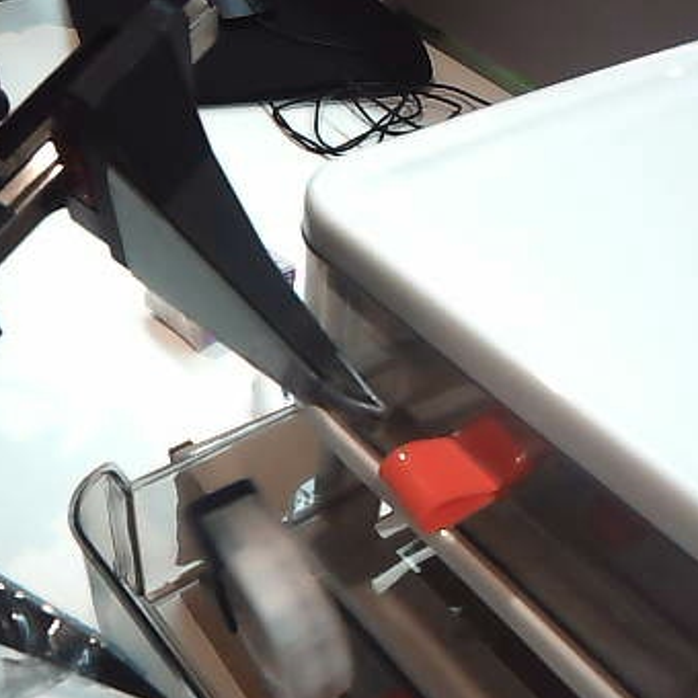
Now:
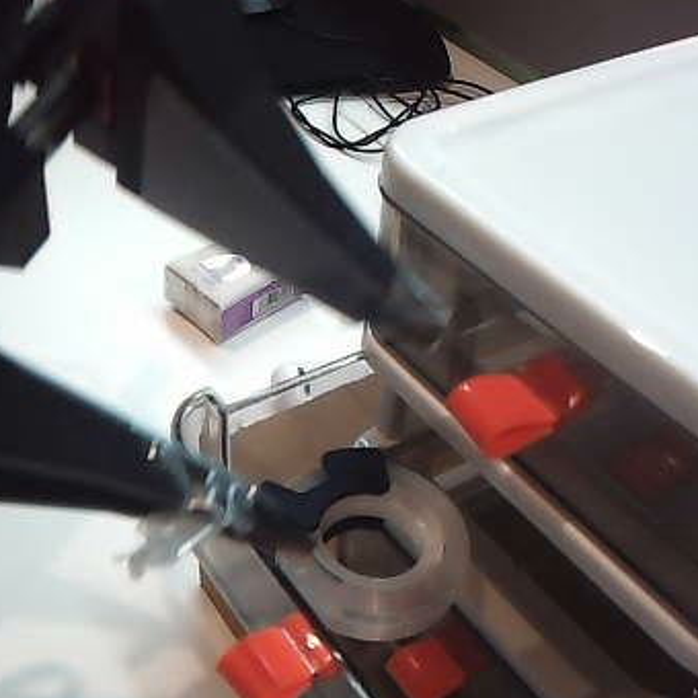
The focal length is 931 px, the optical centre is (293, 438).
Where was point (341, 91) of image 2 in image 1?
[323, 96]
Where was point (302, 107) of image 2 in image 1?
[284, 112]
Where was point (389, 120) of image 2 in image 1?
[370, 124]
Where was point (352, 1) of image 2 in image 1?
[333, 3]
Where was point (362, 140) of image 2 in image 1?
[343, 145]
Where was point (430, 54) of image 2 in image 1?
[411, 58]
